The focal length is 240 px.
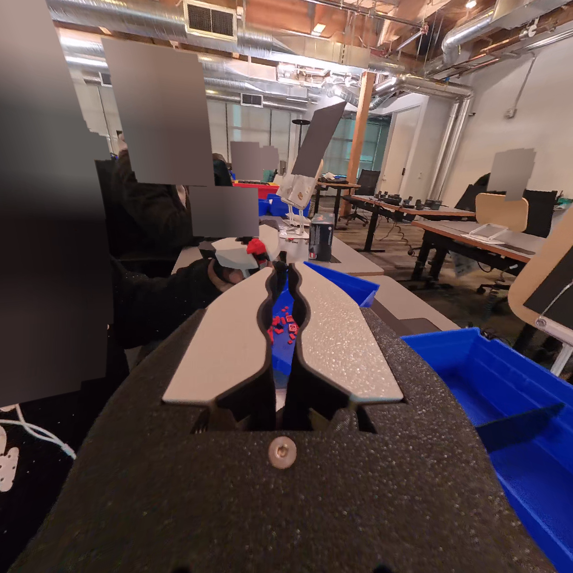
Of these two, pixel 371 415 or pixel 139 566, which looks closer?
pixel 139 566

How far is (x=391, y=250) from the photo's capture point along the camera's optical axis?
144.85 inches

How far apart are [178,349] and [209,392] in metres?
0.021

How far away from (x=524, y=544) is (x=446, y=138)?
264.59 inches

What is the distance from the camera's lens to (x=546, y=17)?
9.036 feet

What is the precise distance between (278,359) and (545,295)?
0.438 m

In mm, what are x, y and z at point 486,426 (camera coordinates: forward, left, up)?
(298, -248, -173)

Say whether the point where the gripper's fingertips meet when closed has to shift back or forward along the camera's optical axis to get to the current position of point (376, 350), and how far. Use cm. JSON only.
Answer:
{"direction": "back", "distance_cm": 6.7}

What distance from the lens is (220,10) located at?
326.1 centimetres

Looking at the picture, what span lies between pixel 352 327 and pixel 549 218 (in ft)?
10.588

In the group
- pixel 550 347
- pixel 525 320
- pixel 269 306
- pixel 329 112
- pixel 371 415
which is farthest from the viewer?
pixel 550 347

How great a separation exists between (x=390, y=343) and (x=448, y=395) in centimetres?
2.0

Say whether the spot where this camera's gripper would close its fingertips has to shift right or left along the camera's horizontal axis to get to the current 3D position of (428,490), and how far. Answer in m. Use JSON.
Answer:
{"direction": "right", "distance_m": 0.027}

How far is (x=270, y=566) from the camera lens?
3.7 cm

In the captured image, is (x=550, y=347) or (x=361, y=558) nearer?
(x=361, y=558)

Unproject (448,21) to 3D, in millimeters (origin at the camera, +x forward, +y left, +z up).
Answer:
(3800, -2564, 4182)

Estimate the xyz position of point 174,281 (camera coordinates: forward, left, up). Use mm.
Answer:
(386, 180, 8)

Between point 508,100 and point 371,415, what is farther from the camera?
point 508,100

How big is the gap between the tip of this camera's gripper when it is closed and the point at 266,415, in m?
0.284

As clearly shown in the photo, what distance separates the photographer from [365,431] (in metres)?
0.060

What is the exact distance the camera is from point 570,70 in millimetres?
3334

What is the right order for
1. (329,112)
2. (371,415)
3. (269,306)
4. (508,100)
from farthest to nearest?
(508,100), (329,112), (269,306), (371,415)

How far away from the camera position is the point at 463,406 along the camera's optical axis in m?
0.408

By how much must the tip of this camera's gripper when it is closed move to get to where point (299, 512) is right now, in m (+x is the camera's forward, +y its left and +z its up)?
(-0.102, -0.003, -0.049)

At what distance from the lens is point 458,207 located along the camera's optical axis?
3370 millimetres

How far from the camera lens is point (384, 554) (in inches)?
1.49

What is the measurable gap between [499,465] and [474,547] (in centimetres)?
43.6
